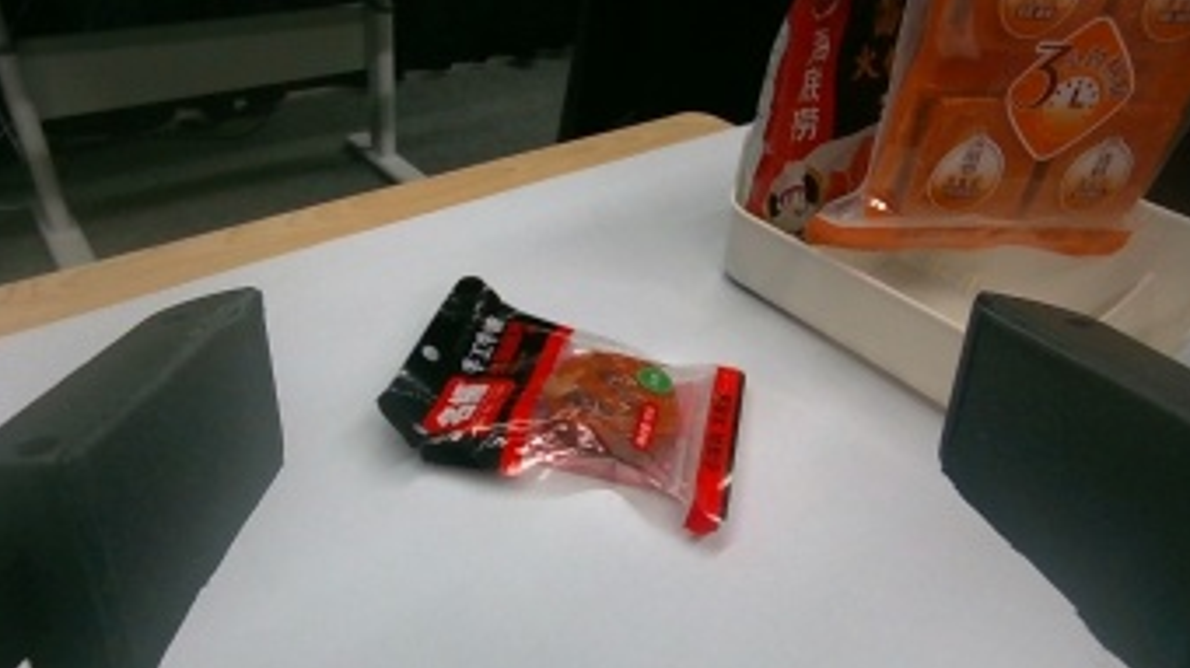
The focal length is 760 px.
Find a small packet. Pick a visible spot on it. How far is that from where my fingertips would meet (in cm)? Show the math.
Where the fingertips would meet: pixel (596, 327), depth ≈ 10.8 cm
Small packet: pixel (519, 396), depth ≈ 33.7 cm
Ahead = object depth − fingertip depth = 33.7 − 10.8 = 22.9 cm
Right of the fingertips ≈ -2.4 cm
Down from the fingertips ≈ 2.1 cm
Distance = √(ahead² + right² + down²) = √(22.9² + (-2.4)² + 2.1²) = 23.1 cm
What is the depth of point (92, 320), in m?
0.368
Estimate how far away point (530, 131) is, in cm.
225.5
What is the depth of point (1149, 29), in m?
0.322
